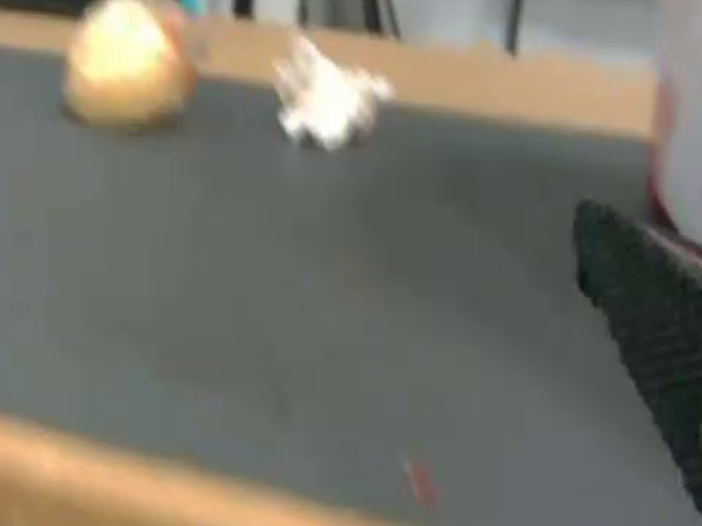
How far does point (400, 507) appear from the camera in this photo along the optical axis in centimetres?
21.8

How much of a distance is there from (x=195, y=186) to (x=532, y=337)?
191 mm

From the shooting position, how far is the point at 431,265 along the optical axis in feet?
1.154

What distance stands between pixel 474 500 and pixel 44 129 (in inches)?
13.46

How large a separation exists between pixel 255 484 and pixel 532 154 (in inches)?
13.22

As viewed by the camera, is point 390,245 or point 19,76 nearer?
point 390,245

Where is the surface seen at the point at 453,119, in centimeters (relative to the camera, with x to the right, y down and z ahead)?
(7.4, -8.2, 55.5)

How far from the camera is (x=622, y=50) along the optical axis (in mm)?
2954

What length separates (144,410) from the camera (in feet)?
0.774

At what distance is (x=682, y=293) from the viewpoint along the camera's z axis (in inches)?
4.30

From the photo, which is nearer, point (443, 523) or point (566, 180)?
point (443, 523)

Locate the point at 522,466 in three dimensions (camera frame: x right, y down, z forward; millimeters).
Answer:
(52, 48, 243)

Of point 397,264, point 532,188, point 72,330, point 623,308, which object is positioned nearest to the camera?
point 623,308

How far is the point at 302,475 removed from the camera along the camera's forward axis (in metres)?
0.223

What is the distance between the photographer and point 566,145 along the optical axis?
52.4 cm

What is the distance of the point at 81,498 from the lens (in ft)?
0.673

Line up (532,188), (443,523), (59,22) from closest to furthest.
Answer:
(443,523) → (532,188) → (59,22)

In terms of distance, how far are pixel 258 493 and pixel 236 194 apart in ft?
0.669

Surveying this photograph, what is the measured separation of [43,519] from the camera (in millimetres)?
207

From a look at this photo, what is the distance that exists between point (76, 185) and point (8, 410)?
0.172 metres

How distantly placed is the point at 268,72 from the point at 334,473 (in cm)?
43.9

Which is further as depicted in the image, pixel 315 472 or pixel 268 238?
pixel 268 238

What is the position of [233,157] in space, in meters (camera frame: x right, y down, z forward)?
(-0.075, -0.051, 0.443)
